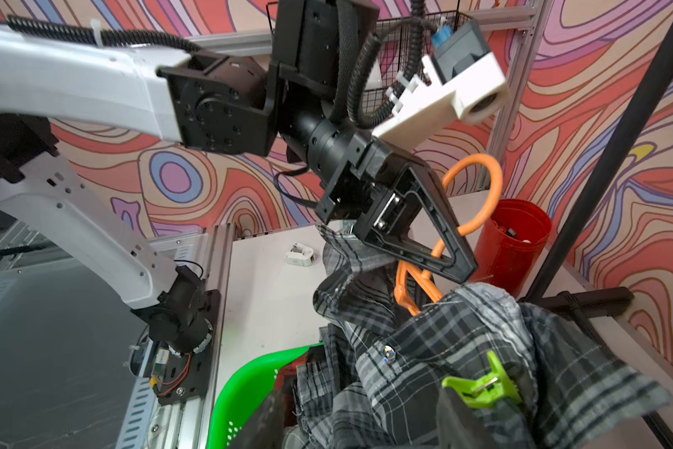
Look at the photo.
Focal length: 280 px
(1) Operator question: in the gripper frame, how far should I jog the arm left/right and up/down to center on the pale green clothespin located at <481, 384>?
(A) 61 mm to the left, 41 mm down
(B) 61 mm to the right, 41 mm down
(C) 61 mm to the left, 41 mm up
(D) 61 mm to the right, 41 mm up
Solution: (B)
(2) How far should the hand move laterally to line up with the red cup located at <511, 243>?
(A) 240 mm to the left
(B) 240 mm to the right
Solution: (B)
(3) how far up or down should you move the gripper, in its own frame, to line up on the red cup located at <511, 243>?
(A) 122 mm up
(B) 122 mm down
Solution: (B)
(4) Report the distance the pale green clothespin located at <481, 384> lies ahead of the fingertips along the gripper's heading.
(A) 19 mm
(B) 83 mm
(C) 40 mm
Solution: (C)
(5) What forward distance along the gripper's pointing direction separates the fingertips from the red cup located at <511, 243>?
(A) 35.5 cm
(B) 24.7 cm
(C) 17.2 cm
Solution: (A)
